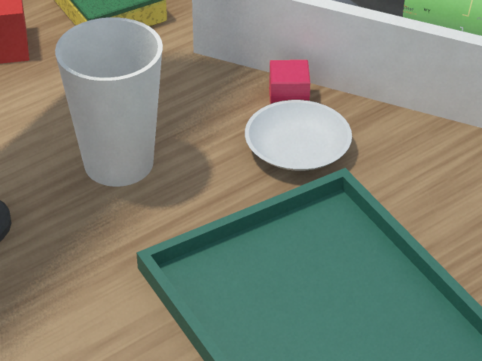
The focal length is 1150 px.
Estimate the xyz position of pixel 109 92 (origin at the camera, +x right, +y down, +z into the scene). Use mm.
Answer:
(-88, -59, 772)

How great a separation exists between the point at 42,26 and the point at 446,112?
0.353m

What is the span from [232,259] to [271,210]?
0.162ft

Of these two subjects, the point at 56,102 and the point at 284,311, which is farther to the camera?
the point at 56,102

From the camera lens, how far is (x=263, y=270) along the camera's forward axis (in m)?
0.778

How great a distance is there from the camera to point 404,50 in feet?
2.882

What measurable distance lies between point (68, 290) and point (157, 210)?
0.095m

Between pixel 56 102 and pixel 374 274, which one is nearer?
pixel 374 274

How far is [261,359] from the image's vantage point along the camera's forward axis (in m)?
0.722

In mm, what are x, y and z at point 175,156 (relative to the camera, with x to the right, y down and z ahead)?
(-49, -18, 868)

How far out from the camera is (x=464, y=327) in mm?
742

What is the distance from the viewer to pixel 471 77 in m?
0.869

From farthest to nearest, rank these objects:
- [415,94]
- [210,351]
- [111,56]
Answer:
[415,94] → [111,56] → [210,351]

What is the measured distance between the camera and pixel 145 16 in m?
0.981

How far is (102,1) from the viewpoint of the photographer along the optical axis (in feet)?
3.180

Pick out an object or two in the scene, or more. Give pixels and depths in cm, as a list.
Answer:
- cube [289,80]: 88.8 cm

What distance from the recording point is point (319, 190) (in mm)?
825

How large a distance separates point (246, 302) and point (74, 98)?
183 millimetres
